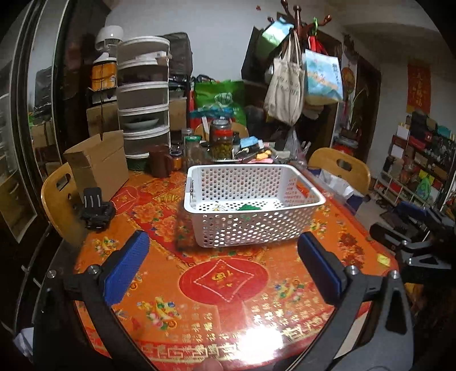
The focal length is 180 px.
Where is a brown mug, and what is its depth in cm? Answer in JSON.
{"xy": [161, 161], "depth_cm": 65.0}
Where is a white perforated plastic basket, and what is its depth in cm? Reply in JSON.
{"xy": [251, 228], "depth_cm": 34.6}
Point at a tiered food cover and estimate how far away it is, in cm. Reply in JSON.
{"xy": [144, 97], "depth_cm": 59.4}
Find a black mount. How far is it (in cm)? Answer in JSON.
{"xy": [95, 211], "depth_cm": 38.7}
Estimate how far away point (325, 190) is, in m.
0.64
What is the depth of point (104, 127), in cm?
93.7
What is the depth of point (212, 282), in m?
0.31
